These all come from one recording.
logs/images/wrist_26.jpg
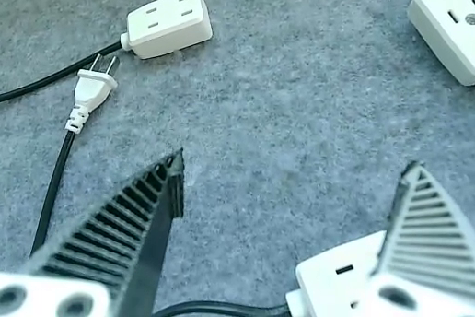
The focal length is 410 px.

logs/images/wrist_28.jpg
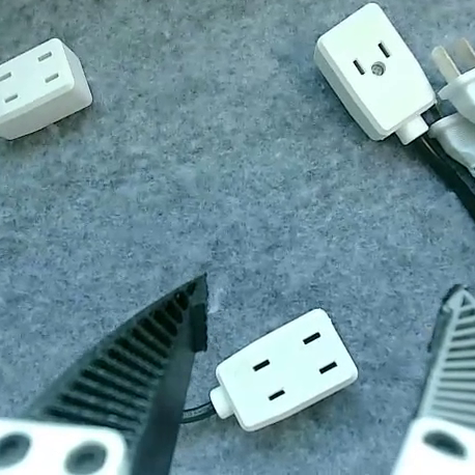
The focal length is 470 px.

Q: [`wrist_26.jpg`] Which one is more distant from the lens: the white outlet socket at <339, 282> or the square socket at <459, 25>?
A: The more distant is the square socket.
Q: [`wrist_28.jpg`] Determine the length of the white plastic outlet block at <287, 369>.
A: around 0.054 m
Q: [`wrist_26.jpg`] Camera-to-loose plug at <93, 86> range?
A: Maybe 0.242 m.
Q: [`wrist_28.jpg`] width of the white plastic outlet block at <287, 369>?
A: My estimate is 0.029 m.
